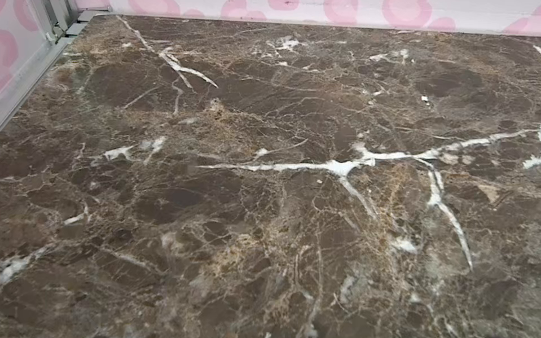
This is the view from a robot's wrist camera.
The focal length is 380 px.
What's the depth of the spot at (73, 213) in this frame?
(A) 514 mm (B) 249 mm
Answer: (B) 249 mm
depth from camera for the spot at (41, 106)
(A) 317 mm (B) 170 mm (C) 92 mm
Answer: (A) 317 mm
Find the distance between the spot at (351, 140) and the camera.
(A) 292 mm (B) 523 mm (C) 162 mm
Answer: (A) 292 mm
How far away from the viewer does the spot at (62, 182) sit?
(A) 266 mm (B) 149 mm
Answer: (A) 266 mm
